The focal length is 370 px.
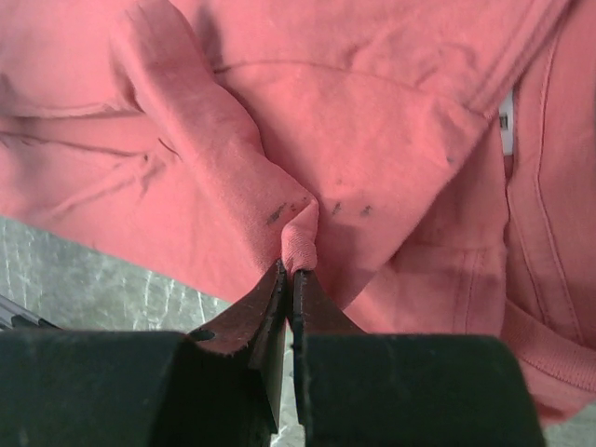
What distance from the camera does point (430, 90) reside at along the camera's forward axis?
6.01 inches

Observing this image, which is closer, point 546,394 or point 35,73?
point 546,394

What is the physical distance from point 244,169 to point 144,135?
149 millimetres

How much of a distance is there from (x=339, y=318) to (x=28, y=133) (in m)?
0.47

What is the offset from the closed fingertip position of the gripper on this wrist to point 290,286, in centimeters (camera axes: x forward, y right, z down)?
(-3.2, 0.0, 0.2)

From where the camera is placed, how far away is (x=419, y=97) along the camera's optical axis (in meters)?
0.15

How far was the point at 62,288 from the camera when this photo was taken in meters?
0.44

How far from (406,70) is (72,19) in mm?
300

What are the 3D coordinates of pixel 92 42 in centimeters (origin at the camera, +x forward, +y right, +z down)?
(29.3, -17.2, -14.5)

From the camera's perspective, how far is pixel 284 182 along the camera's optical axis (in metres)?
0.17

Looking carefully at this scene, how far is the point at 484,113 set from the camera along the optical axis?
14.2 cm

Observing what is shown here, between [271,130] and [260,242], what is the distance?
0.07m

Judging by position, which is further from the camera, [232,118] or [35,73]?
[35,73]

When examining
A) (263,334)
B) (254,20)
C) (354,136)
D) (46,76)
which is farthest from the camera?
(46,76)

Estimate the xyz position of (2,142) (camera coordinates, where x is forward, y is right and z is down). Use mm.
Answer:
(447, -374, -97)

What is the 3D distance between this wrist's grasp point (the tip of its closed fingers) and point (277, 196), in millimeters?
39

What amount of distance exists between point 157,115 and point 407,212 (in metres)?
0.13

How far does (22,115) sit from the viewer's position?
1.307ft

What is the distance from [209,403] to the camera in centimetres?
4.2

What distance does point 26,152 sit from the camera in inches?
16.10

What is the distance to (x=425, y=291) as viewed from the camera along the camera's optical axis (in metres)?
0.16

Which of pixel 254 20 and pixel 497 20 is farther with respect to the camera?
pixel 254 20

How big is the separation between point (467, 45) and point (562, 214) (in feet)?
0.25

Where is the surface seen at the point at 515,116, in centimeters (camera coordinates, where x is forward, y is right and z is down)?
(14.0, 8.1, -4.0)

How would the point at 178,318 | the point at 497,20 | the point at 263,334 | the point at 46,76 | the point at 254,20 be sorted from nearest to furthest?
1. the point at 263,334
2. the point at 497,20
3. the point at 254,20
4. the point at 178,318
5. the point at 46,76

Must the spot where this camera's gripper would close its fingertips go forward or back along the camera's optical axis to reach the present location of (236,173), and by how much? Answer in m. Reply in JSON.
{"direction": "forward", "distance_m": 0.022}

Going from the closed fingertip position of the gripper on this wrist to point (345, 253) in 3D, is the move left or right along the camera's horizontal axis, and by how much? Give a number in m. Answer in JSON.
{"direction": "right", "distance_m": 0.023}
